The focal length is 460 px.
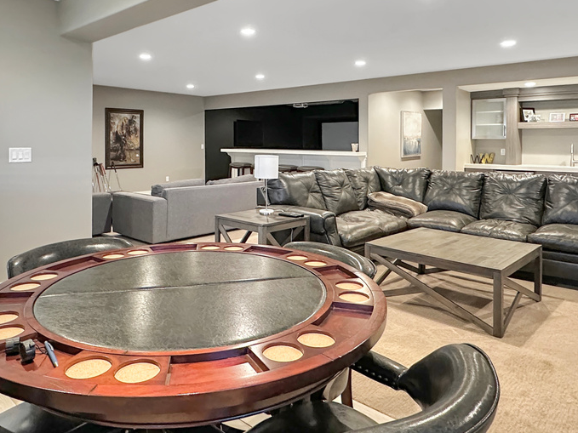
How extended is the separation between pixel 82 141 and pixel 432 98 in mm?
7997

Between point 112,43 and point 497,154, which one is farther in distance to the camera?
point 497,154

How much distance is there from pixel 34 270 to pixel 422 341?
89.3 inches

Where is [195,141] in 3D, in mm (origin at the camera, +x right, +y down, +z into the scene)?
(-2245, -1781, 10721)

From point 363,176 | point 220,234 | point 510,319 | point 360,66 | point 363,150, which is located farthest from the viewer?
point 363,150

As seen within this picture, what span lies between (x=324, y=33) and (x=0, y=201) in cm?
351

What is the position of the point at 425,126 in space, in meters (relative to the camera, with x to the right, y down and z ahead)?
(2.85, -1.91, 9.93)

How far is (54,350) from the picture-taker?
103 cm

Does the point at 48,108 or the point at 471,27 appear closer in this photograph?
the point at 48,108

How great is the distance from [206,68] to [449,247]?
488 centimetres

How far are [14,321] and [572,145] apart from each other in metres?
8.15

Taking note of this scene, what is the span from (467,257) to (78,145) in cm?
321

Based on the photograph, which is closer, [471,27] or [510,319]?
[510,319]

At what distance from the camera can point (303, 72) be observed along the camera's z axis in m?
7.36

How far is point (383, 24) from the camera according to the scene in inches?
178

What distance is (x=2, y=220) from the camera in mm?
3402

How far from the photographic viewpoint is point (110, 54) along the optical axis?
580 centimetres

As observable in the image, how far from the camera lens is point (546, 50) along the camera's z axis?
18.9 feet

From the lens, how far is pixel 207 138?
10.9m

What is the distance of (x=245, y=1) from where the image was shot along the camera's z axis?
3758 mm

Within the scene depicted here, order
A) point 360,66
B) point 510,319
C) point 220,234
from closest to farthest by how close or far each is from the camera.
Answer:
point 510,319, point 220,234, point 360,66

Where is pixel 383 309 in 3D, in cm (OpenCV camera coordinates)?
(27, 27, 136)

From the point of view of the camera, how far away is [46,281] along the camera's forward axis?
154 centimetres
